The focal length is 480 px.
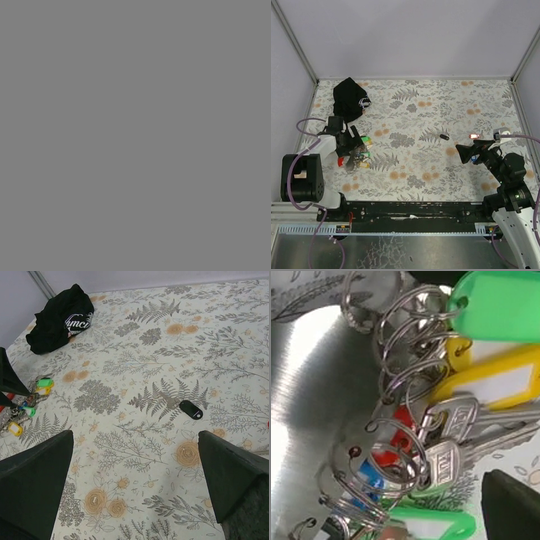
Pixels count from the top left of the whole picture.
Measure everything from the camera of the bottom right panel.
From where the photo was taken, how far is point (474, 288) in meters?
0.14

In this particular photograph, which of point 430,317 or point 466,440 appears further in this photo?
point 466,440

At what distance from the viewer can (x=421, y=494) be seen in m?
0.17

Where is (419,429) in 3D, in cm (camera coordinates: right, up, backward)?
(0.4, -0.8, -15.8)

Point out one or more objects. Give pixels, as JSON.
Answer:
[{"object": "keyring", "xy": [380, 461]}]

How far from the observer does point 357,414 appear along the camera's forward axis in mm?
148

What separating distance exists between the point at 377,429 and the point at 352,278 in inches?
1.85

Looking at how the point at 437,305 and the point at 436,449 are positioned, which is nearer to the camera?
the point at 437,305

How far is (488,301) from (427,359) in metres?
0.02

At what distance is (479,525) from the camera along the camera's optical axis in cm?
19.8

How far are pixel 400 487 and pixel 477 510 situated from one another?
0.04 meters

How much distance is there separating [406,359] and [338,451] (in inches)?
1.41

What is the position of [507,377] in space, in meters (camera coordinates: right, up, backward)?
(0.033, 0.009, -0.161)

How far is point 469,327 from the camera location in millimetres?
143

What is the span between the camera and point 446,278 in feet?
0.45

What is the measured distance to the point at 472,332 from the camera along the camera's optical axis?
14.4 cm

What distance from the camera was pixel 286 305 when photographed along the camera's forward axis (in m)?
0.13

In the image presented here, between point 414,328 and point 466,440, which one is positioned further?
point 466,440
